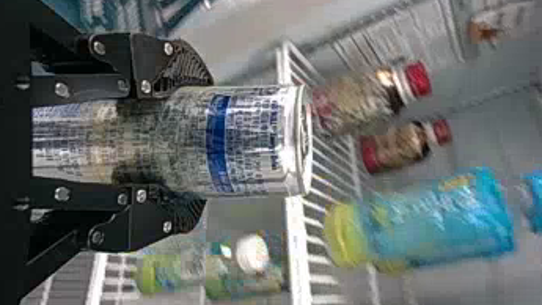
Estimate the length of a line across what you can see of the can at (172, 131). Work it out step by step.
Physical span ≈ 4.2 cm
Edge pixels: (172, 95), (172, 189)
Span in pixels = 189 - 95 = 94 px
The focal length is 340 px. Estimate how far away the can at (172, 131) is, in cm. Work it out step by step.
Depth = focal length × physical span / span in pixels = 340 × 4.2 / 94 = 15.2 cm
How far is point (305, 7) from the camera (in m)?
0.370
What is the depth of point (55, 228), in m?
0.115
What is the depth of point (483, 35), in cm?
42.7
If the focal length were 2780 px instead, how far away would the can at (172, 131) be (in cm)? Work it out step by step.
Depth = focal length × physical span / span in pixels = 2780 × 4.2 / 94 = 124.2 cm
